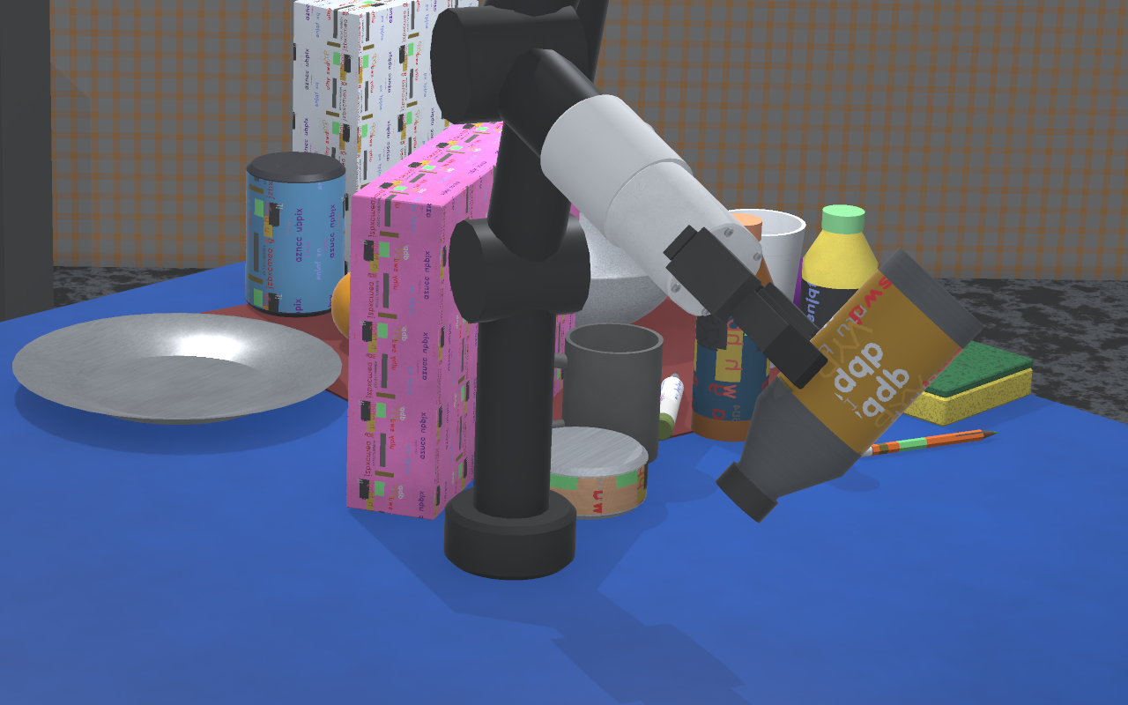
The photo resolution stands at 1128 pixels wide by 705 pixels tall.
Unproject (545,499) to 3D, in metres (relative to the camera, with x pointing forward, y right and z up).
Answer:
(2.018, -0.011, -0.090)

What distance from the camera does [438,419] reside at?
6.798 ft

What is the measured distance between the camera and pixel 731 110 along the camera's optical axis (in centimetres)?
567.0

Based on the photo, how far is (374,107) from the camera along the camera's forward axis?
8.212 ft

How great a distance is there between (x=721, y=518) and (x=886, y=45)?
3.621 m

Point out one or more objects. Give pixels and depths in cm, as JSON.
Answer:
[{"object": "plate", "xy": [176, 367], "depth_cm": 234.5}, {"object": "bottle", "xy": [852, 385], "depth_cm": 158.2}]

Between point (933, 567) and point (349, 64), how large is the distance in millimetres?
678

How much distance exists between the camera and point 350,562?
2023mm

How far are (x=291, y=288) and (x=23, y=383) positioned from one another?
10.75 inches

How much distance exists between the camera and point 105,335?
2.372m

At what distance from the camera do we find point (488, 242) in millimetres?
1945

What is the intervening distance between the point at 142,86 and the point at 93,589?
3.687 meters

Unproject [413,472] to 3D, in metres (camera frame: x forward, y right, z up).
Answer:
(2.083, -0.095, -0.076)

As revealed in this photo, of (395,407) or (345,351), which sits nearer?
(395,407)

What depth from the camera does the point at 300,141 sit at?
2.529 metres

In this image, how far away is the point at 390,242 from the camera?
204.1cm

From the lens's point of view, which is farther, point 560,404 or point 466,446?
point 560,404

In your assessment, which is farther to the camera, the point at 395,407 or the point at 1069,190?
the point at 1069,190
